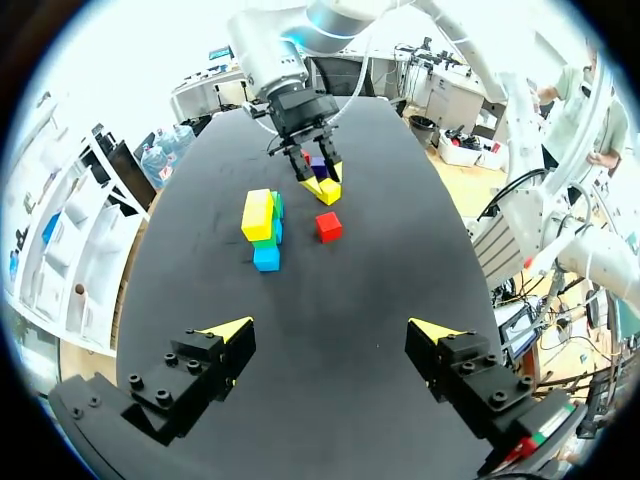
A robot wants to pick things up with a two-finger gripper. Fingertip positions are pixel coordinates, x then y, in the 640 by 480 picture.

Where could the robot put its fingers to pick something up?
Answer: [[312, 235], [343, 226]]

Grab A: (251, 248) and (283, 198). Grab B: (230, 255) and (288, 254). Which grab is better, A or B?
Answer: A

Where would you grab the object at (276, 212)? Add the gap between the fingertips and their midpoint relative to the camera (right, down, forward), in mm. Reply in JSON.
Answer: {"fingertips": [[239, 216], [290, 222]], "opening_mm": 78, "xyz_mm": [-90, -35, 276]}

